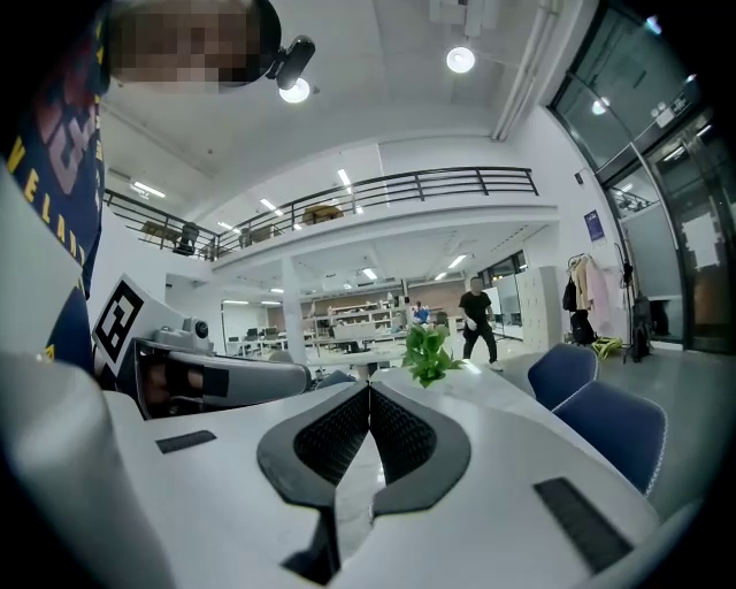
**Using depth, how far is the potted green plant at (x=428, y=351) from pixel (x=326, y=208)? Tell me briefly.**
Somewhere around 3.45 meters.

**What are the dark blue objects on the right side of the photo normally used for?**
Sitting on.

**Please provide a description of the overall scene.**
The photo presents a wide, fisheye view of a bright indoor workspace with white walls and a mezzanine above. A dark gripper occupies the foreground, with a green plant and blue chairs nearby. A person in dark clothing stands farther back, and another person is partly visible at the upper left.

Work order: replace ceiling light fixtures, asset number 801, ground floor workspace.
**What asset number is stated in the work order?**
Asset number 801.

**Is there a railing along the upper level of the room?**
Yes, a dark railing runs along the upper level.

